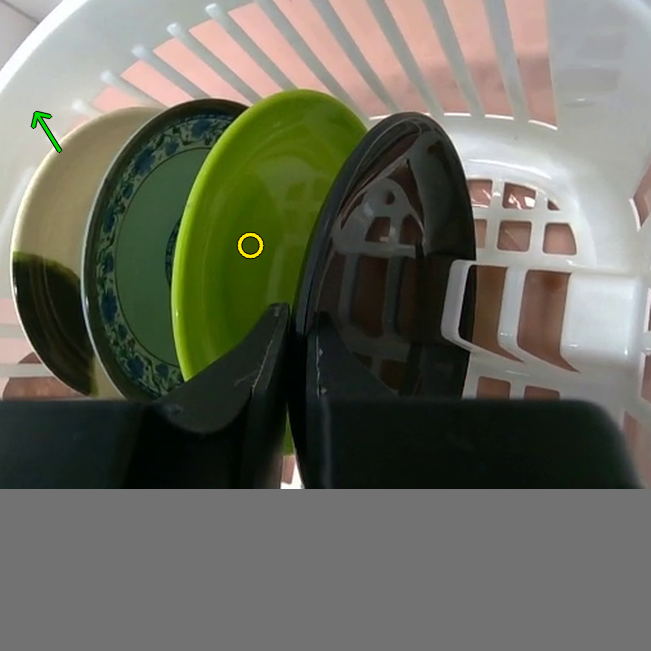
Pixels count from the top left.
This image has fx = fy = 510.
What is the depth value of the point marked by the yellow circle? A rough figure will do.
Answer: 184 millimeters
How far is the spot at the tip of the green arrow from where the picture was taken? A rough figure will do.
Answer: 239 millimeters
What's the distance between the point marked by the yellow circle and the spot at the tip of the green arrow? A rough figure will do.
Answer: 138 millimeters
